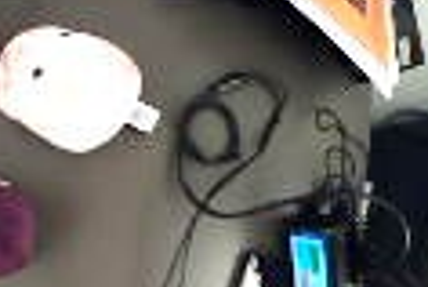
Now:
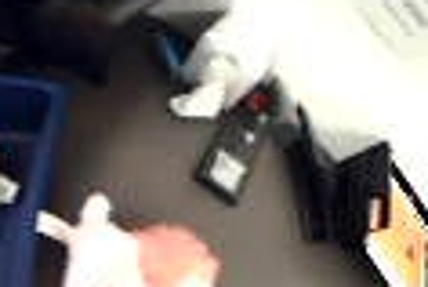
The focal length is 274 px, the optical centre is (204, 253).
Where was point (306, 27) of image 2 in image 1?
out of view
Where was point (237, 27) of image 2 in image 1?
out of view
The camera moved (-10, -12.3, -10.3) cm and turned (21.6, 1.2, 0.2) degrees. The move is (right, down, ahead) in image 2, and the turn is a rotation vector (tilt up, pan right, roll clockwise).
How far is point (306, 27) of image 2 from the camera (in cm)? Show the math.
In image 1: out of view, so can't triangulate
Depth by eye: about 38.2 cm
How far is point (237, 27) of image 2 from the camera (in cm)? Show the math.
In image 1: out of view, so can't triangulate
Depth by eye: about 36.3 cm
